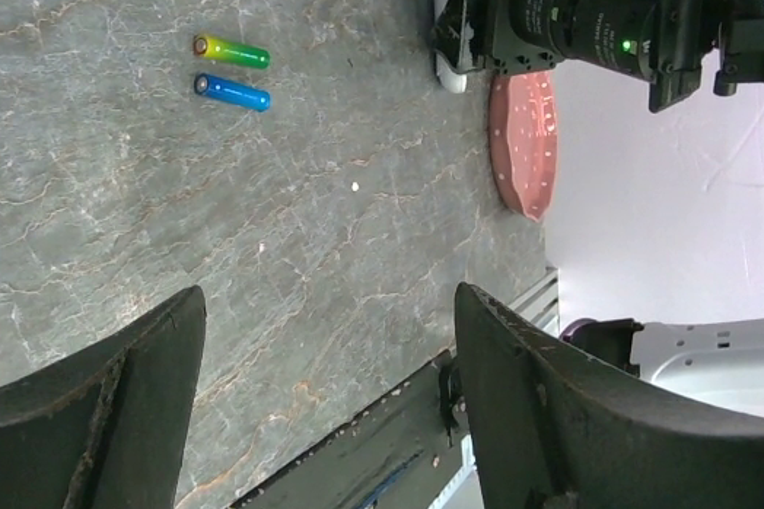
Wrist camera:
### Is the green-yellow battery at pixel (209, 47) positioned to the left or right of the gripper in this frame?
Left for the green-yellow battery at pixel (209, 47).

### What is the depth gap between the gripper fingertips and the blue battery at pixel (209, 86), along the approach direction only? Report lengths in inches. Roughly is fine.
Something like 5 in.

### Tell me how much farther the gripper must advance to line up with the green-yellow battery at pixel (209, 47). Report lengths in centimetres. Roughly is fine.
That'd be 15 cm.

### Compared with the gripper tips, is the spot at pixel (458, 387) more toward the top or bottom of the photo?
The spot at pixel (458, 387) is nearer the bottom of the photo than the gripper tips.

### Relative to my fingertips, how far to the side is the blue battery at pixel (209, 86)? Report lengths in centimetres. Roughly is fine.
I'd say 5 cm left.

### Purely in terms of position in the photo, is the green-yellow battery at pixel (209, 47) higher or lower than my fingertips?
In the photo, the green-yellow battery at pixel (209, 47) appears higher than the fingertips.

